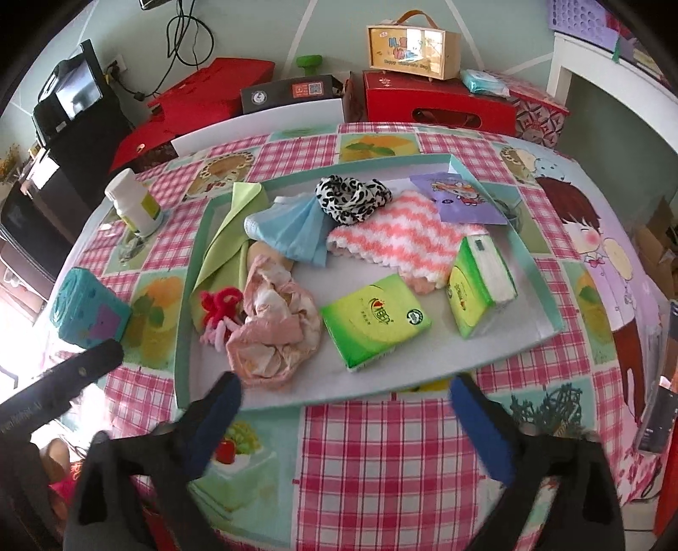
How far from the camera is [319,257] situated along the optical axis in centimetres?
20.9

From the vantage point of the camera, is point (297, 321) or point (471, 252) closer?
point (471, 252)

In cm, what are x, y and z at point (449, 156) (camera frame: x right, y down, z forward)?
(12.4, -16.7, 25.5)

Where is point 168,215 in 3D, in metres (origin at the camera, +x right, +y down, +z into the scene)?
(-0.268, -0.128, 0.318)

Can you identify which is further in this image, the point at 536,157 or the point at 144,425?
the point at 536,157

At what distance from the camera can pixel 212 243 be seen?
0.708ft

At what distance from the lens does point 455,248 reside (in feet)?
0.620

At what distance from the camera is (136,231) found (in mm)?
285

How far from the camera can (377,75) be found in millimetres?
447

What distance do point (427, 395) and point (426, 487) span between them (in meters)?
0.066

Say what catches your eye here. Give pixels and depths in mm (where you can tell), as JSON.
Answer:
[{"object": "shallow teal-rimmed tray", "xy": [547, 297], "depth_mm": 162}, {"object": "purple cartoon packet", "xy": [464, 199], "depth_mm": 190}, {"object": "handle", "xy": [417, 12]}]

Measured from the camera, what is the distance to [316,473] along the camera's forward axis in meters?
0.146

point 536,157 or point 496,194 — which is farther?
point 536,157

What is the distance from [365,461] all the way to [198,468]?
0.117 meters

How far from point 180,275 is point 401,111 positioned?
1.579ft

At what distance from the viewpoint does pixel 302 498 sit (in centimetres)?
13.6

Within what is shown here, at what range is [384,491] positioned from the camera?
0.442ft

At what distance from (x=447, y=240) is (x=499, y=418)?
152 millimetres
